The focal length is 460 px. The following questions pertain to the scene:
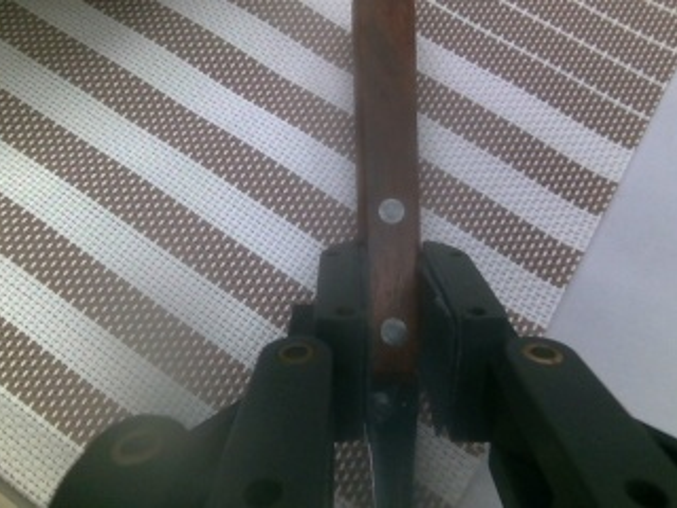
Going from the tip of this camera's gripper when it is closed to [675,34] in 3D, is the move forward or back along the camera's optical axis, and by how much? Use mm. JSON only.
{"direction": "forward", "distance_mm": 18}

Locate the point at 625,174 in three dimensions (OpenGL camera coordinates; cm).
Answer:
(7.6, 2.1, -11.9)

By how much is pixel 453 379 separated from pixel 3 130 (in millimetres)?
127

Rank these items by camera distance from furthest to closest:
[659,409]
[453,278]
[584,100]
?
[584,100] > [659,409] > [453,278]

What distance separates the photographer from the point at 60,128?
0.120m

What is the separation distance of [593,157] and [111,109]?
12.8 cm

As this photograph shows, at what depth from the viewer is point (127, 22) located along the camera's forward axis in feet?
0.422

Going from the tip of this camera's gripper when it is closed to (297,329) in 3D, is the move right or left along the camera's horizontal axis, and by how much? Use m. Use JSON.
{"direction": "left", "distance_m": 0.018}

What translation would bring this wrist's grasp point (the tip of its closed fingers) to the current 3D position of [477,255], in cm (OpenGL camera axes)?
(2.3, 0.6, -0.1)

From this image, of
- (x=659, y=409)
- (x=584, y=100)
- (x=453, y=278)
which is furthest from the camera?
(x=584, y=100)

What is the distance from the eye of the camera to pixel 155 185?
0.116 m

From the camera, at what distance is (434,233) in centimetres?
11.4

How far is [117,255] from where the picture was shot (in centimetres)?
11.2

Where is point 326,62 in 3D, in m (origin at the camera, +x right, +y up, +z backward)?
(-0.003, 0.053, -0.126)

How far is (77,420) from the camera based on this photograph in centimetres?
10.2

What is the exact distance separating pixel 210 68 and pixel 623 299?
12.2 centimetres

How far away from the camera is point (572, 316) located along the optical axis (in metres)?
0.109

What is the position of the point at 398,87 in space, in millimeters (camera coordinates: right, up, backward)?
(12, 33, -90)

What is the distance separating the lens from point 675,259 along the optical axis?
11.3 centimetres

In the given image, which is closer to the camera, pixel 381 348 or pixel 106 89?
pixel 381 348

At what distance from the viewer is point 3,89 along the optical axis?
12.3 cm

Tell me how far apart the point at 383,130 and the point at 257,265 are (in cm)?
4.5

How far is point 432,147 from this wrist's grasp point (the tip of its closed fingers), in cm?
3.8

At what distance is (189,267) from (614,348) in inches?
4.07

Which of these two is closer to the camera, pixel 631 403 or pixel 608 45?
pixel 631 403

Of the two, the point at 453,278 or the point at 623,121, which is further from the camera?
the point at 623,121

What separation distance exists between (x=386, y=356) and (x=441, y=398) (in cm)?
1.2
